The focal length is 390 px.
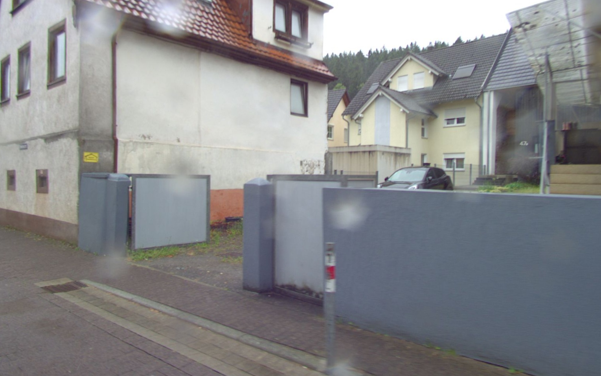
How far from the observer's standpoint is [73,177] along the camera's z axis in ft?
26.6

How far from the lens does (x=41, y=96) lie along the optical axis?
9217 millimetres

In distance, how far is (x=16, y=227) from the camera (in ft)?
35.0

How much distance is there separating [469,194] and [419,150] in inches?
352

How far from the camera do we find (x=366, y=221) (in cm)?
376

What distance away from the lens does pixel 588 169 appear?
7865 millimetres

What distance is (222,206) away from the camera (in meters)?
10.8

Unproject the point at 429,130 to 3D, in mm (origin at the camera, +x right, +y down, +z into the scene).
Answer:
(9132, -3990, 28432)

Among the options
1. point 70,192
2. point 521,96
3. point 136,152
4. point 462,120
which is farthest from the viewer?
point 462,120

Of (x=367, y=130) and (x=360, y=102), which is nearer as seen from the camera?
(x=367, y=130)

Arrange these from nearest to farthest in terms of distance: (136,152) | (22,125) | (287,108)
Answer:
(136,152), (22,125), (287,108)

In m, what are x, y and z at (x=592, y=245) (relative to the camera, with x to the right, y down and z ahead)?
(1.96, 0.37, 2.76)

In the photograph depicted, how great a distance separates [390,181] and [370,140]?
45.8 feet

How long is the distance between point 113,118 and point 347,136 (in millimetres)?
26237

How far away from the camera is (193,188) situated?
337 inches

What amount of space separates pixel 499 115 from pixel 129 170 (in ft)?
80.8

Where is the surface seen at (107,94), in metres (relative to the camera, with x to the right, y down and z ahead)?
(-4.25, -2.01, 8.38)

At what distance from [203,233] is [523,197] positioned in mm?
15434

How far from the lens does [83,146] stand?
7.99 metres

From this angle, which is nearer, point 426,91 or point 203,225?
point 203,225

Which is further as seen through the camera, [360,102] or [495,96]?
[360,102]

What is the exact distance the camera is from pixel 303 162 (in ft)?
43.7

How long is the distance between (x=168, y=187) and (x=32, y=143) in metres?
4.43
